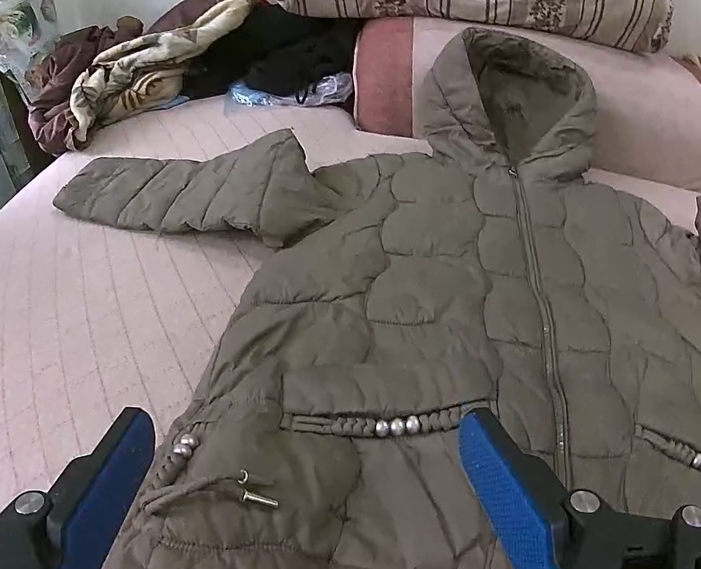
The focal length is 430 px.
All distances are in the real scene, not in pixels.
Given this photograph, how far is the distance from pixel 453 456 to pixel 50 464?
29.1 centimetres

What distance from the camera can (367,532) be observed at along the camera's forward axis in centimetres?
20.9

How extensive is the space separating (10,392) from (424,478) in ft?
1.167

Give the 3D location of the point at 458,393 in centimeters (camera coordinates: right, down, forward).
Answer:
(7.1, 7.0, 26.7)

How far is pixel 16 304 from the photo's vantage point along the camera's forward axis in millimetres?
376

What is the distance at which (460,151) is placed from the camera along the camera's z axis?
0.547 meters

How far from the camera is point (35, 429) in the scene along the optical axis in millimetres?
268

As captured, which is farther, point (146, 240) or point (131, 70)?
point (131, 70)

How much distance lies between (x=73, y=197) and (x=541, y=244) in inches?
23.70

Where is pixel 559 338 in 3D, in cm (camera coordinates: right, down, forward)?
(17.7, 4.4, 33.1)

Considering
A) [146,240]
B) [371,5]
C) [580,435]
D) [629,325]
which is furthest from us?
[371,5]

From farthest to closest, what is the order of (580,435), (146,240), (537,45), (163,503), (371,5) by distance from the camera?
(371,5), (537,45), (146,240), (580,435), (163,503)

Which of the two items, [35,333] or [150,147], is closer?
[35,333]

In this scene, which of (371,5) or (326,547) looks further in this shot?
(371,5)

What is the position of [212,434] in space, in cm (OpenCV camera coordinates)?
(-8.1, 8.9, 23.5)

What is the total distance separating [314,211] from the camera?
43.2 cm

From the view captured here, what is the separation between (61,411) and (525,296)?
0.415 m

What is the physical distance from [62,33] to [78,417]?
3.810ft

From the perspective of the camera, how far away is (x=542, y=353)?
32.1 centimetres

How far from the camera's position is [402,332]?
0.325 meters

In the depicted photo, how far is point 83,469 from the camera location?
72mm

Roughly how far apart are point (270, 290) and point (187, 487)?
18.0 cm

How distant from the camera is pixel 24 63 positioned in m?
0.709
